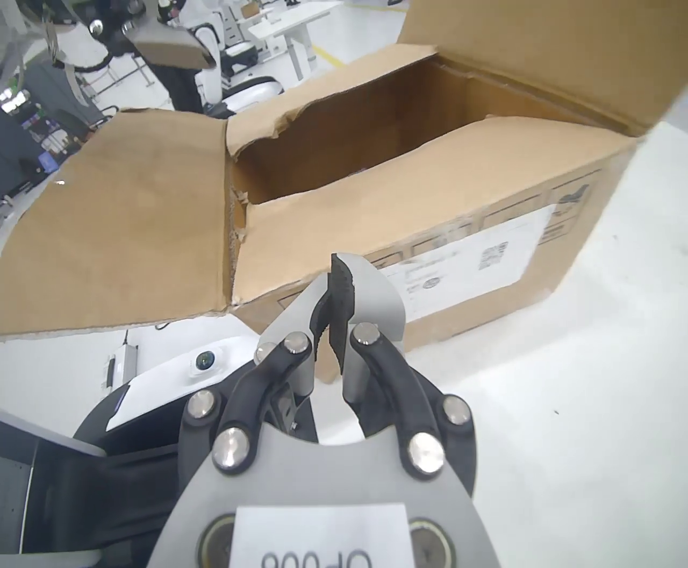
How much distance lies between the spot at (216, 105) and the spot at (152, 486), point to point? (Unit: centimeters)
231.8 centimeters

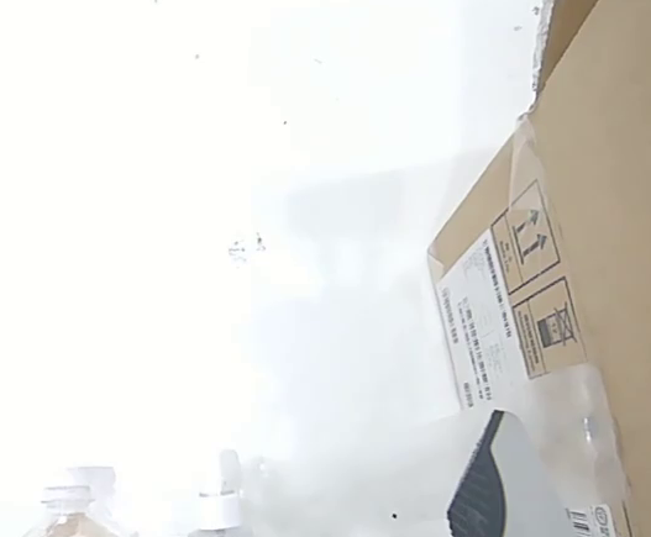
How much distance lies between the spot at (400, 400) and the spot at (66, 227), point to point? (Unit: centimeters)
24.6 centimeters

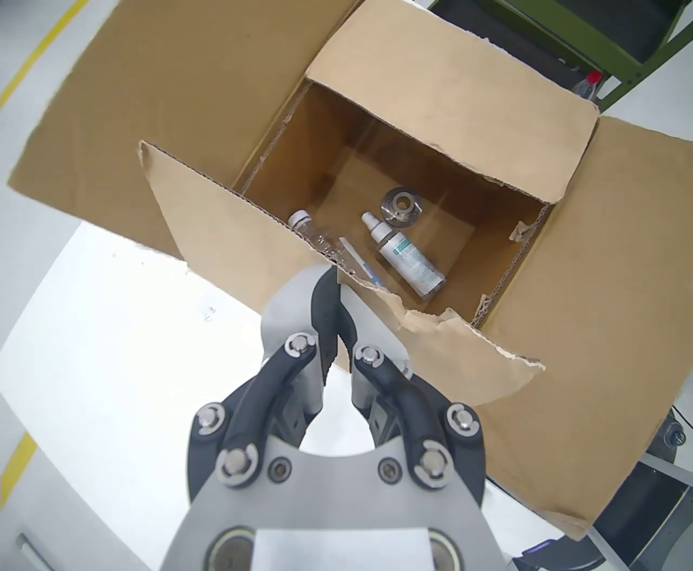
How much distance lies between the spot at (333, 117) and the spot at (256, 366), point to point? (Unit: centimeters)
34.3 centimeters

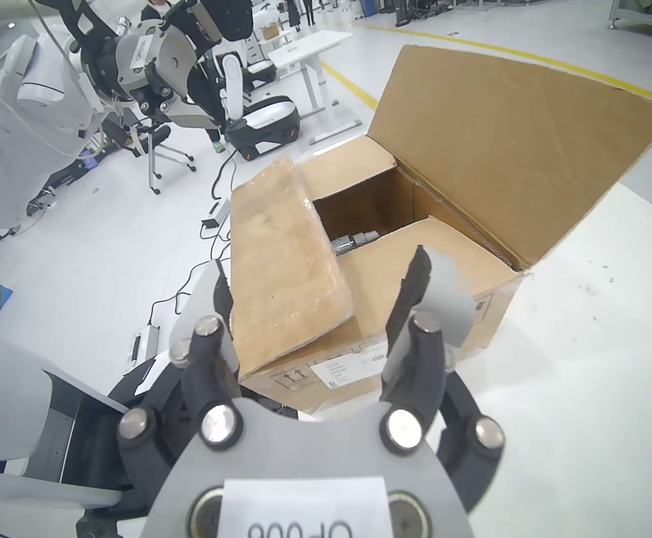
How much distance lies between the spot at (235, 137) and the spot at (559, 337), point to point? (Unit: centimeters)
234.2 centimeters

